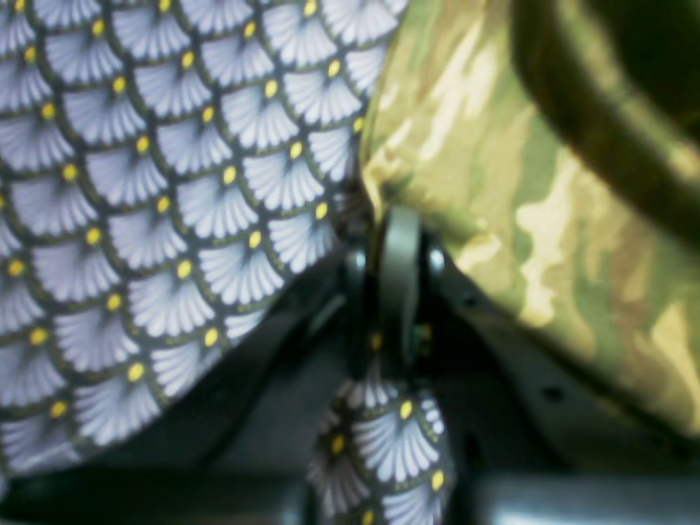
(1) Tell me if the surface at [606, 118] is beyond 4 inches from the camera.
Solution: Yes
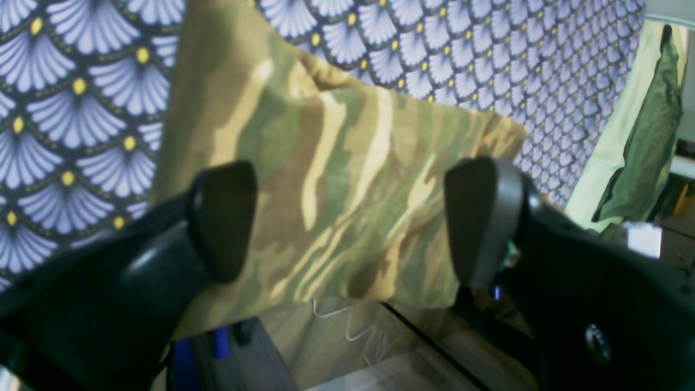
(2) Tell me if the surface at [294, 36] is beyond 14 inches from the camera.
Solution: No
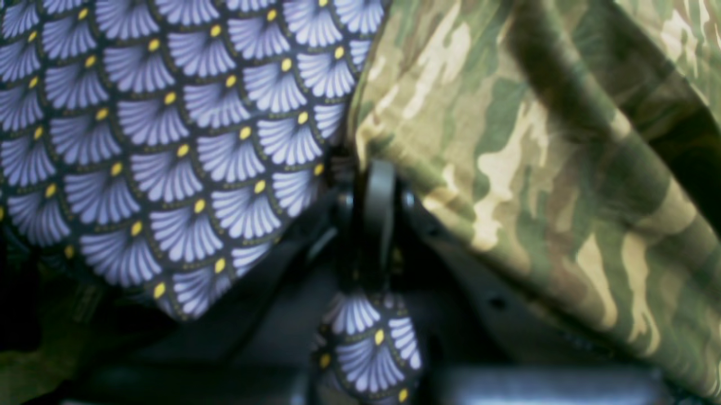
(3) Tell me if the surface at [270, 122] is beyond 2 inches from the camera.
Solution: Yes
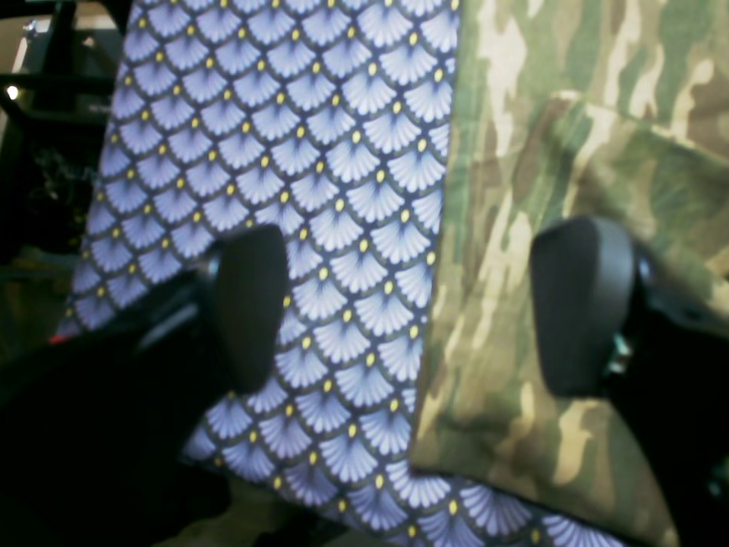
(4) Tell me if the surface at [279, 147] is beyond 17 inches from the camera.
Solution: No
